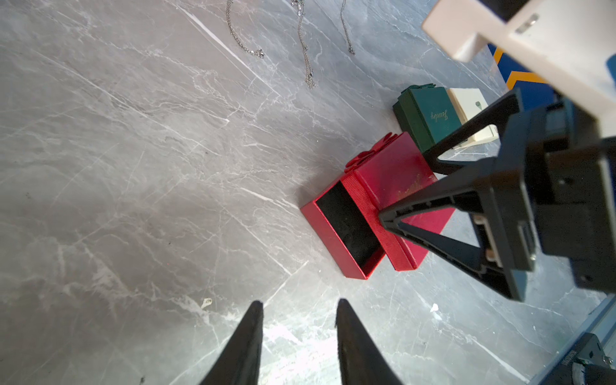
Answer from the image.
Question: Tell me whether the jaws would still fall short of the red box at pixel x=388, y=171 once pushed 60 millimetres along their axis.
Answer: yes

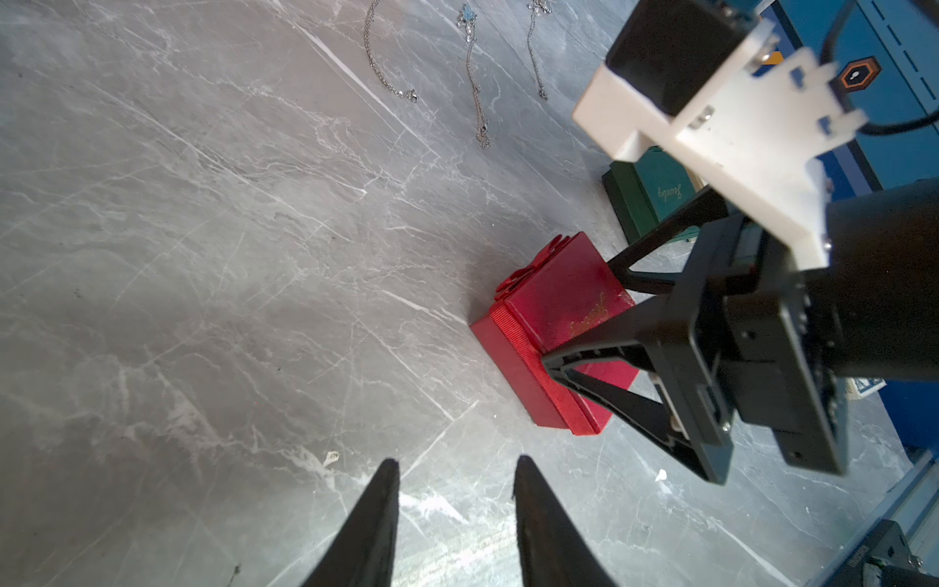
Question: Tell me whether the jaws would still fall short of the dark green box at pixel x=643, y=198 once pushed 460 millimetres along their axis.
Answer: no

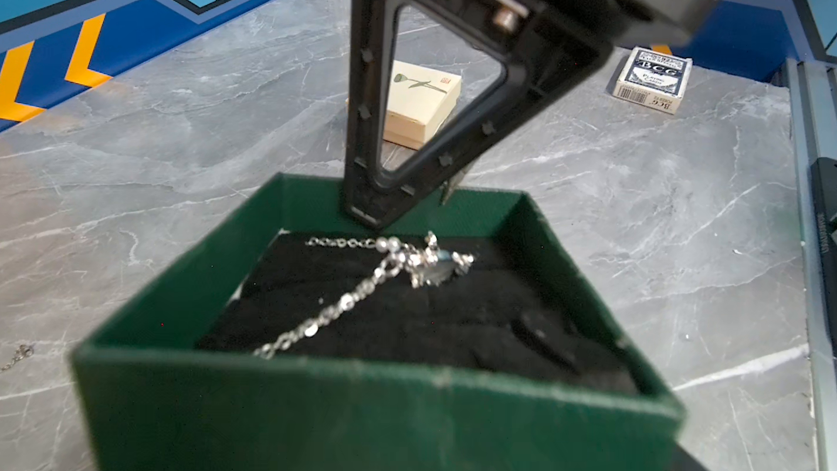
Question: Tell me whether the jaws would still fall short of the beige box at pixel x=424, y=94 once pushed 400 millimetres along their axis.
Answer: no

